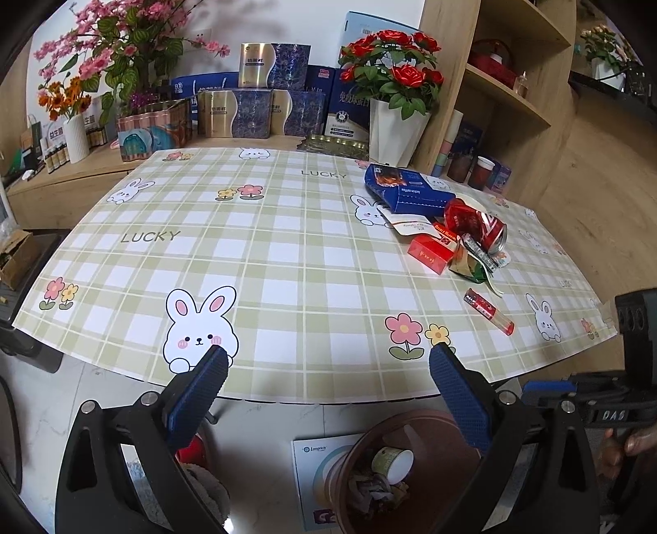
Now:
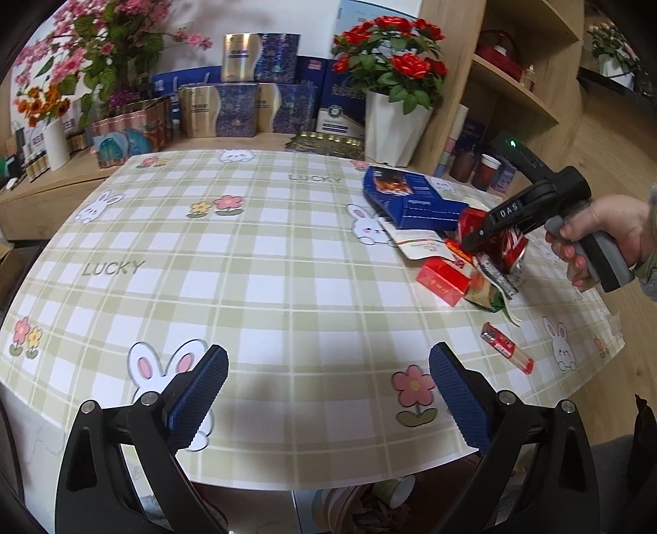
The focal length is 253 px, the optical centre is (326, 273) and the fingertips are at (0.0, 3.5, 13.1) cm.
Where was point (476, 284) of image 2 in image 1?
[458, 255]
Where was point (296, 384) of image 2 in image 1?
[307, 320]
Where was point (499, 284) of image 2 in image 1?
[480, 258]
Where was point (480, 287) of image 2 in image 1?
[460, 257]
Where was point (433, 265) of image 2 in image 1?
[422, 240]
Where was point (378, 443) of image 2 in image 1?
[373, 369]
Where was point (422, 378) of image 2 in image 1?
[410, 324]
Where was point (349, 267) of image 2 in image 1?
[351, 240]
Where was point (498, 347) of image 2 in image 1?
[479, 308]
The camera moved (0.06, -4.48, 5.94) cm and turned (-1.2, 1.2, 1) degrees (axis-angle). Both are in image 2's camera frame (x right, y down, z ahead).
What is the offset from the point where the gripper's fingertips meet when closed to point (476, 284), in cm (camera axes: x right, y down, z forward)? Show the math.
Match in image 1: (458, 255)
Lens distortion: too large to triangulate
Estimated depth ~ 24.8 cm
Right of the camera ~ 16.8 cm
Down from the camera ~ 1.3 cm
Offset = (right, down, depth) - fingertips = (16.8, 1.3, 24.8) - (0.0, 3.5, 13.1) = (16.8, -2.2, 11.7) cm
Is that point where the fingertips would close? no
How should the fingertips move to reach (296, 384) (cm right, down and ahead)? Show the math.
Match in image 1: (307, 320)
Lens distortion: too large to triangulate
Estimated depth ~ 17.7 cm
Right of the camera ~ -2.3 cm
Down from the camera ~ 8.4 cm
Offset = (right, down, depth) - fingertips = (-2.3, 8.4, 17.7) - (0.0, 3.5, 13.1) = (-2.3, 4.9, 4.6) cm
Is that point where the fingertips would close? no
